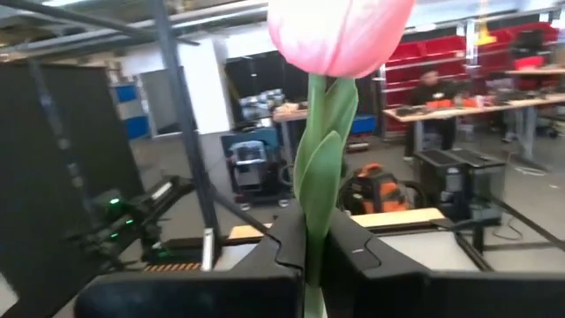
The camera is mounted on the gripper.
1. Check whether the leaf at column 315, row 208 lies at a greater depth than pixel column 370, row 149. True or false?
False
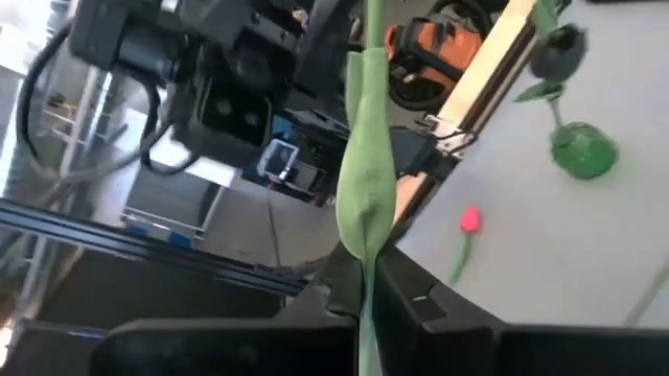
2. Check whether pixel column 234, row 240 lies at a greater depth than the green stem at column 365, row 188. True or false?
True
